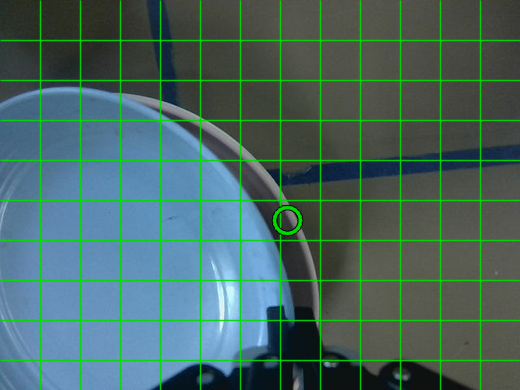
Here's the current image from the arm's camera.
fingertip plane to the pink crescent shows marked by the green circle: 41mm
